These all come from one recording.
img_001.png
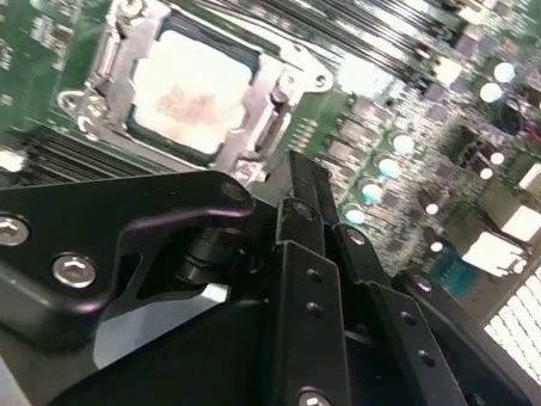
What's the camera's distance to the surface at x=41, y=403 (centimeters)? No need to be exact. 6 centimetres.
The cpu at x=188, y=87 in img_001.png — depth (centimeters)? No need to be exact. 20 centimetres.
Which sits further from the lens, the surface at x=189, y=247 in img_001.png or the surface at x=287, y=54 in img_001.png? The surface at x=287, y=54 in img_001.png.
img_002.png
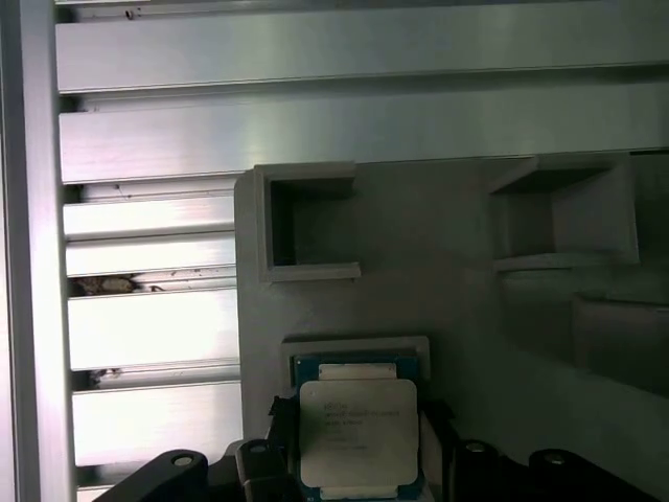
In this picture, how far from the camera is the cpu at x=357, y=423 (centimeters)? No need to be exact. 14 centimetres.
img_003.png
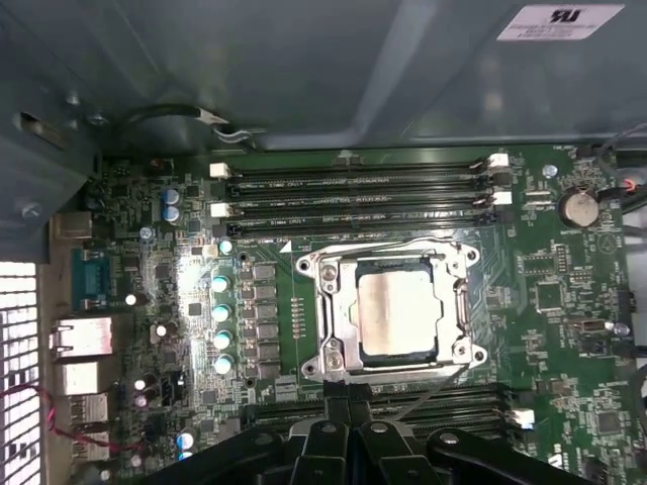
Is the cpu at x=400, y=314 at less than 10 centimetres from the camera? Nope.
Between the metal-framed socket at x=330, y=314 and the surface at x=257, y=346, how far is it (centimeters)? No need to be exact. 4 centimetres.
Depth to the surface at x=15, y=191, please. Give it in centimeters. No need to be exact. 14 centimetres.
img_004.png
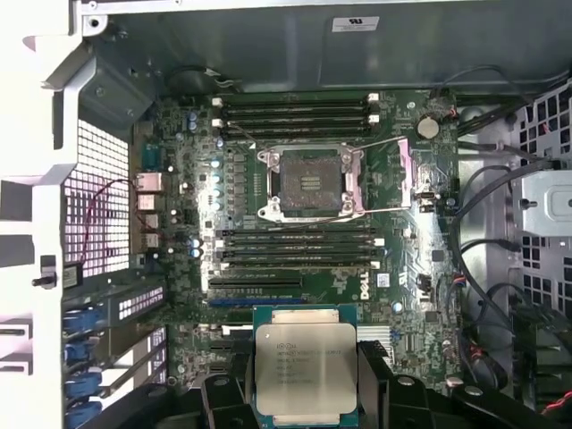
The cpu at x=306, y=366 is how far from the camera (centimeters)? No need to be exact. 14 centimetres.
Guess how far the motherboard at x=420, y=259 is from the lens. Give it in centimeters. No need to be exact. 34 centimetres.
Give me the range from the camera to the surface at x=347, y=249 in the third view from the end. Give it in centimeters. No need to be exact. 17 centimetres.
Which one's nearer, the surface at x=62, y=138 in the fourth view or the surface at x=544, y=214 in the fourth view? The surface at x=62, y=138 in the fourth view.
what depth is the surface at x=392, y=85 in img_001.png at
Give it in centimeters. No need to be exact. 21 centimetres.
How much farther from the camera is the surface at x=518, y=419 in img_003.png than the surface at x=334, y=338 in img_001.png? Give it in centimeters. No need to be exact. 13 centimetres.
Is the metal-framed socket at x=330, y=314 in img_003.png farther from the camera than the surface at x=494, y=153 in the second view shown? Yep.
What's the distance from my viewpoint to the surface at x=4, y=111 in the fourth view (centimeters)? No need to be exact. 38 centimetres.
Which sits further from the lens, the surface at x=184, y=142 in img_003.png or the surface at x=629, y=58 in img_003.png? The surface at x=184, y=142 in img_003.png.
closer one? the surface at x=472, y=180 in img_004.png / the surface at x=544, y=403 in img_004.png The surface at x=544, y=403 in img_004.png.
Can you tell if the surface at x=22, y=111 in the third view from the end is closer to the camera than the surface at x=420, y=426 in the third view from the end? Nope.
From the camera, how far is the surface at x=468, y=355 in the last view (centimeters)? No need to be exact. 33 centimetres.
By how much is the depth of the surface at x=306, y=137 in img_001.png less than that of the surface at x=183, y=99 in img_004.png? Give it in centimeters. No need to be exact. 14 centimetres.
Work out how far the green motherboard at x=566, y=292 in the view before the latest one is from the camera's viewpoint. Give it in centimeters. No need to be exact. 23 centimetres.
